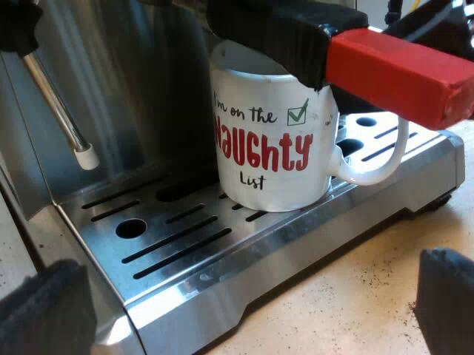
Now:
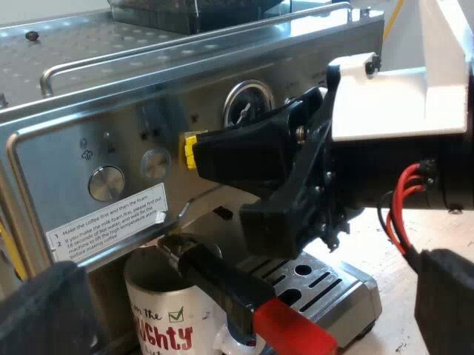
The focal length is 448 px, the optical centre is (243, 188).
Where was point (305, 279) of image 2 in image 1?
[369, 130]
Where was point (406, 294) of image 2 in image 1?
out of view
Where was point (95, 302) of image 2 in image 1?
[97, 113]
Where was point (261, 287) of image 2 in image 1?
[340, 10]
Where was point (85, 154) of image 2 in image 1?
out of view
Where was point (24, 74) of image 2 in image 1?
out of view
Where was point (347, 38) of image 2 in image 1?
out of view
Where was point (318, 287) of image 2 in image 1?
[385, 139]
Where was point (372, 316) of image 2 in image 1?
[453, 182]
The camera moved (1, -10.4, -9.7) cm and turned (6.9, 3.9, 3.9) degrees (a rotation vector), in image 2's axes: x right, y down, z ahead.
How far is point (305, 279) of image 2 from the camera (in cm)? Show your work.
Same point in image 1: (369, 130)
Lens distortion: small
Without the rotation = (369, 130) rotated by (-6.9, -3.9, -3.9) degrees = (333, 178)
Shift in y = 178 − 279 = -101 px
Pixels from centre = 178 − 188 = -10 px
Depth = (focal length × move down − pixels from centre × move ahead) / shift = (448 × (-10.4) − (-10) × (-9.7)) / (-101) = (-4659.2 − 97) / (-101) = -4756.2 / (-101) = 47.1 cm
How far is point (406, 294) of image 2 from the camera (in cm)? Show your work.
Same point in image 1: out of view, so can't triangulate
Depth ≈ 53.1 cm
